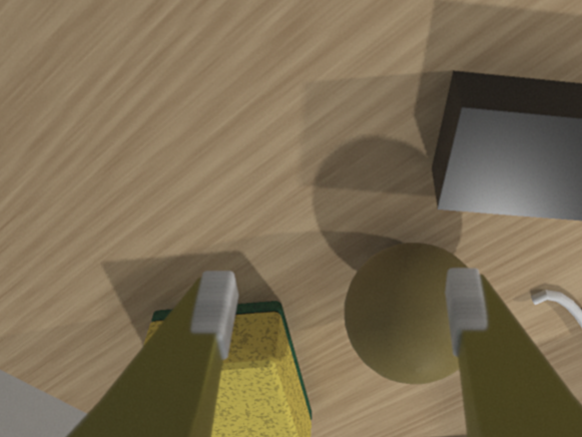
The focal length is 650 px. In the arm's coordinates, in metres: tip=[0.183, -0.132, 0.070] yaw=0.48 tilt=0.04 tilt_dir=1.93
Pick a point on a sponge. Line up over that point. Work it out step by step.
Sponge: pixel (258, 397)
Where the gripper would land: (346, 60)
Error right in the picture ≈ -0.042 m
Error up in the picture ≈ -0.141 m
Picture right, in the arm's axes = (cos(yaw), sin(yaw)) = (cos(0.48), sin(0.48)) = (0.887, 0.462)
Picture up, in the arm's axes = (-sin(yaw), cos(yaw)) = (-0.462, 0.887)
Move = error right × picture right + error up × picture up = -0.042 × (0.887, 0.462) + (-0.141) × (-0.462, 0.887) = (0.028, -0.144) m
Target = tip + move = (0.183, -0.132) + (0.028, -0.144) = (0.211, -0.276) m
Length of the move = √(0.028² + (-0.144)²) = 0.147 m
Already lined up (within 0.02 m)? 0.147 ≥ 0.02, so no
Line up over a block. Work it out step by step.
Block: pixel (536, 146)
Where the gripper would land: (346, 60)
Error right in the picture ≈ 0.062 m
Error up in the picture ≈ -0.019 m
Picture right, in the arm's axes = (cos(yaw), sin(yaw)) = (cos(0.48), sin(0.48)) = (0.887, 0.462)
Picture up, in the arm's axes = (-sin(yaw), cos(yaw)) = (-0.462, 0.887)
Move = error right × picture right + error up × picture up = 0.062 × (0.887, 0.462) + (-0.019) × (-0.462, 0.887) = (0.064, 0.012) m
Target = tip + move = (0.183, -0.132) + (0.064, 0.012) = (0.247, -0.120) m
Length of the move = √(0.064² + 0.012²) = 0.065 m
Already lined up (within 0.02 m)? 0.065 ≥ 0.02, so no
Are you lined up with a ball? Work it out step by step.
Ball: pixel (403, 313)
Where the gripper would land: (346, 60)
Error right in the picture ≈ 0.019 m
Error up in the picture ≈ -0.075 m
Picture right, in the arm's axes = (cos(yaw), sin(yaw)) = (cos(0.48), sin(0.48)) = (0.887, 0.462)
Picture up, in the arm's axes = (-sin(yaw), cos(yaw)) = (-0.462, 0.887)
Move = error right × picture right + error up × picture up = 0.019 × (0.887, 0.462) + (-0.075) × (-0.462, 0.887) = (0.052, -0.058) m
Target = tip + move = (0.183, -0.132) + (0.052, -0.058) = (0.235, -0.190) m
Length of the move = √(0.052² + (-0.058)²) = 0.078 m
Lined up (within 0.02 m)? 0.078 ≥ 0.02, so no
